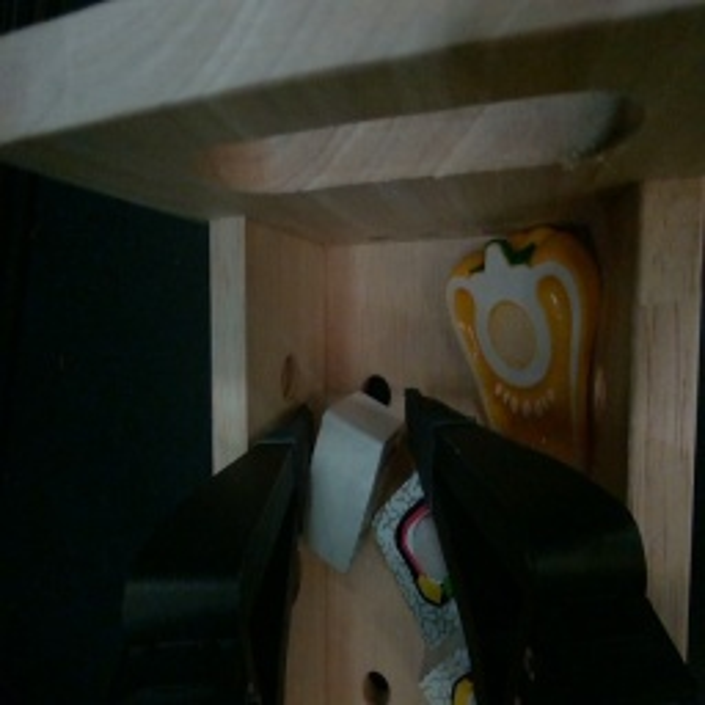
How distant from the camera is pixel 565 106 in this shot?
0.257 ft

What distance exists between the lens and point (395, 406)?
6.53 inches

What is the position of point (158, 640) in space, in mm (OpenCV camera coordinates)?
(-31, 34, 69)

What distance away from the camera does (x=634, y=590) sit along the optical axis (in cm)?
7.2

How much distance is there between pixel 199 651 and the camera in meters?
0.069

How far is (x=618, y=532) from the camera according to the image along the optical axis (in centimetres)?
7.3

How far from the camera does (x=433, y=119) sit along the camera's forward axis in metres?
0.086

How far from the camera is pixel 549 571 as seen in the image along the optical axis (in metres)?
0.071

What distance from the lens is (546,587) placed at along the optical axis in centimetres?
7.1

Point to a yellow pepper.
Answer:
(524,326)

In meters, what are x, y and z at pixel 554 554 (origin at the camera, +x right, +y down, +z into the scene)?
(0.033, 0.025, 0.071)
